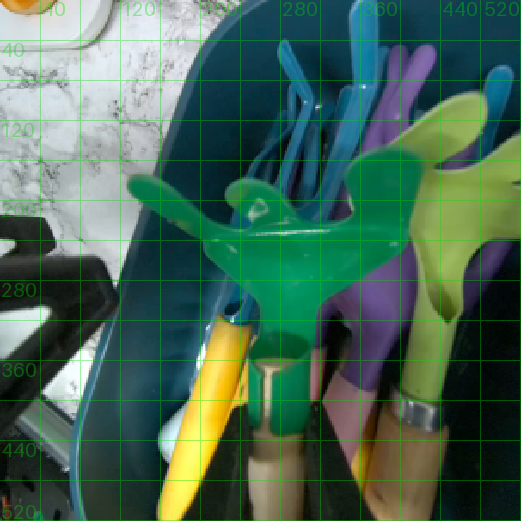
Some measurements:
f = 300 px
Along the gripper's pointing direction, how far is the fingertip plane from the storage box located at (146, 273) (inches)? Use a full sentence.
The approach-axis offset between the TCP and the storage box located at (146, 273) is 2.2 inches.

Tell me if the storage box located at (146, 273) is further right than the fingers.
no

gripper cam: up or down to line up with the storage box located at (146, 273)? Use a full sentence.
For the fingers to point right at the storage box located at (146, 273), the wrist-cam view says move up.

